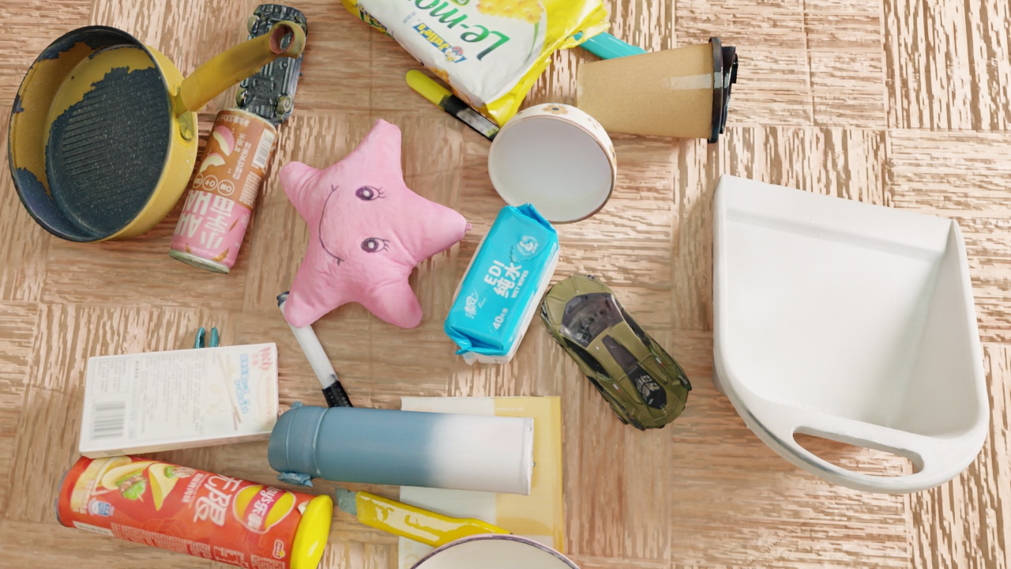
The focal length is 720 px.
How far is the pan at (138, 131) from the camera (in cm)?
62.9
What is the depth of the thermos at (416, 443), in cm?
60.9
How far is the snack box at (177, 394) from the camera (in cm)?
62.9
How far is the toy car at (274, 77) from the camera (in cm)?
71.2
